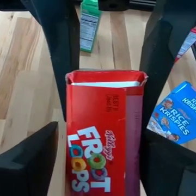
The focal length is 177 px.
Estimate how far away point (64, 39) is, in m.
0.086
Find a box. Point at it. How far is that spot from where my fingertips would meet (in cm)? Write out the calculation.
Where the fingertips would meet: at (96, 130), depth ~ 11.0 cm
Box: at (103, 135), depth ~ 7.4 cm
Ahead = object depth - fingertip depth = 7.4 - 11.0 = -3.6 cm
Right of the fingertips ~ 0.0 cm
Down from the fingertips ~ -0.4 cm
Total distance = sqrt(ahead**2 + right**2 + down**2) = sqrt((-3.6)**2 + 0.0**2 + (-0.4)**2) = 3.6 cm
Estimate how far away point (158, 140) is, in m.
0.078
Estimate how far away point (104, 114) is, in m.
0.074
